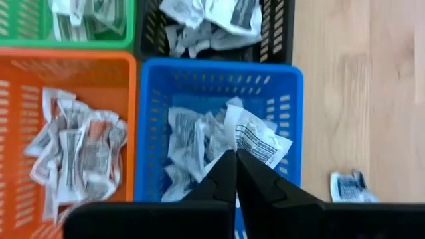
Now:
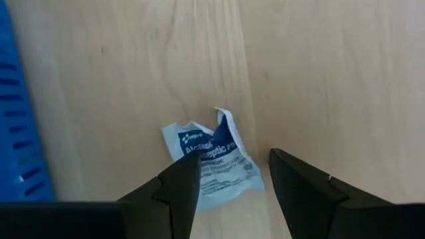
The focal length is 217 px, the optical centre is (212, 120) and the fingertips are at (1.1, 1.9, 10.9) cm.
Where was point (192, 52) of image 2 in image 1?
[344, 140]
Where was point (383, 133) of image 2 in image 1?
out of view
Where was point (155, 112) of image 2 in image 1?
[322, 165]
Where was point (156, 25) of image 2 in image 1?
[329, 124]
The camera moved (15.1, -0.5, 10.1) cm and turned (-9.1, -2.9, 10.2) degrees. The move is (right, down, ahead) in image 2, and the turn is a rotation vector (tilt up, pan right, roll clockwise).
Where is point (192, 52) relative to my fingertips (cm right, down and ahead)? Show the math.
In image 1: (344, 140)
Lens distortion: small
Without the rotation = (344, 140) rotated by (9.1, 2.9, -10.2) degrees = (359, 80)
Parallax in x = 359 - 192 = 167 px
Pixels from centre = 359 - 212 = 147 px
Depth = (focal length * move right - pixels from centre * move ahead) / parallax = (217 * 15.1 - 147 * 10.1) / 167 = (3276.7 - 1484.7) / 167 = 1792 / 167 = 10.7 cm
Right of the camera = (x - centre x) * depth / focal length = (192 - 212) * 10.7 / 217 = -1.0 cm
Down from the camera = (y - centre y) * depth / focal length = (52 - 120) * 10.7 / 217 = -3.4 cm
Offset = (right, down, depth) - fingertips = (-1.0, -3.4, 10.7) - (1.1, 1.9, 10.9) = (-2.1, -5.3, -0.2) cm
If I closed now, would that point be between the fingertips? no
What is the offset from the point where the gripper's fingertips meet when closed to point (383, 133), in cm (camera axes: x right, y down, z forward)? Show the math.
In image 1: out of view, so can't triangulate
Depth by eye: about 10.7 cm
Right of the camera: about 8.6 cm
Down from the camera: about 0.6 cm
Offset = (right, down, depth) - fingertips = (8.6, 0.6, 10.7) - (1.1, 1.9, 10.9) = (7.5, -1.3, -0.2) cm
If I closed now, would that point be between the fingertips? no
